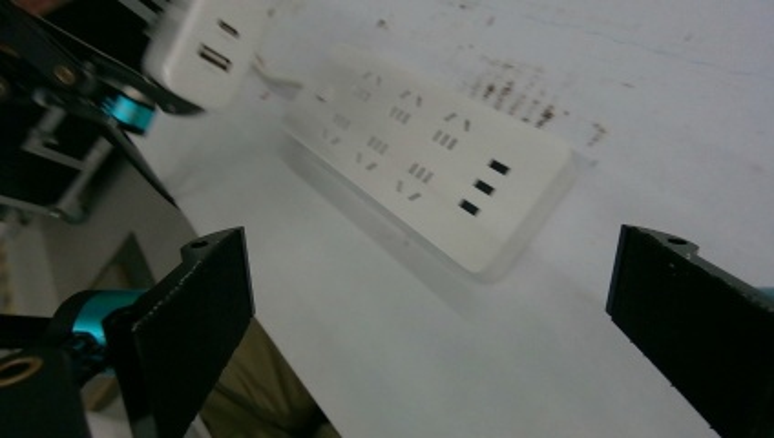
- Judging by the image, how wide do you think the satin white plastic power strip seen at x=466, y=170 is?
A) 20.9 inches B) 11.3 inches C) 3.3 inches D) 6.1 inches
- C
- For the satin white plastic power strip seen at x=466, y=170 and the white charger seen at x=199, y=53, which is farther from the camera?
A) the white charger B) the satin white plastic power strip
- B
